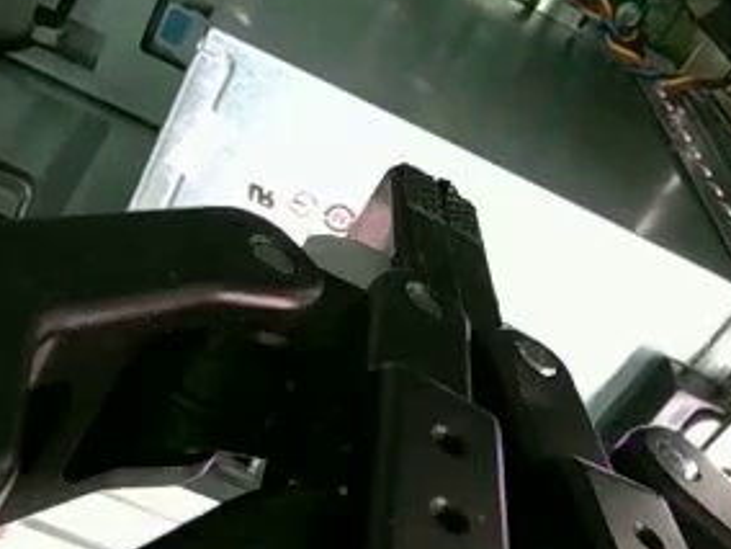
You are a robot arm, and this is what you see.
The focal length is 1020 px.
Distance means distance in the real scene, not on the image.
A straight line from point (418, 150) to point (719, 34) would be 9.1 cm long.
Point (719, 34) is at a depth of 24.9 cm.
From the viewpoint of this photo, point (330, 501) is 9.1 cm away.
